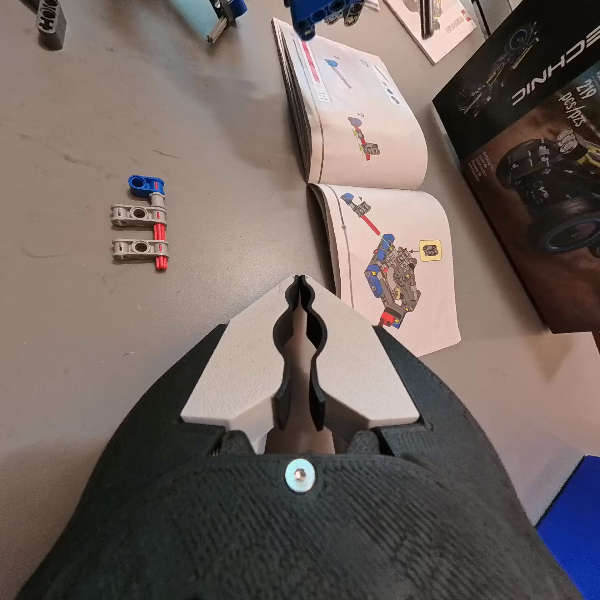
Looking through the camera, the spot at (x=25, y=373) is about 10.1 centimetres away.
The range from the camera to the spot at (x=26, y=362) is 10.2 centimetres.
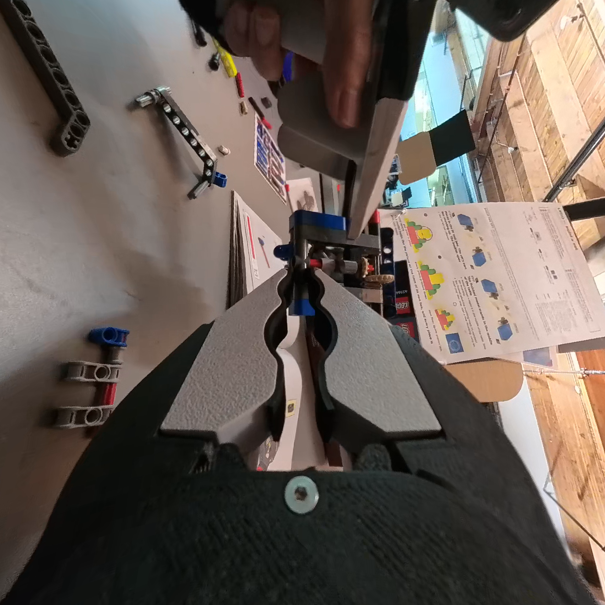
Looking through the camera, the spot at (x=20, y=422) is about 10.3 centimetres away.
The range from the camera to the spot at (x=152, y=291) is 16.3 centimetres.
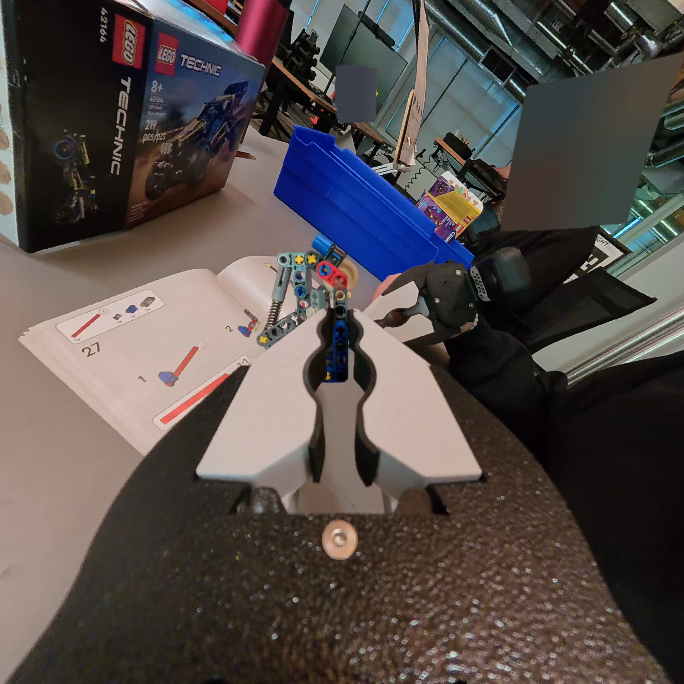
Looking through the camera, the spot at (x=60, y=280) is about 18.2 centimetres away.
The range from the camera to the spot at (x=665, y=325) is 285.2 centimetres.
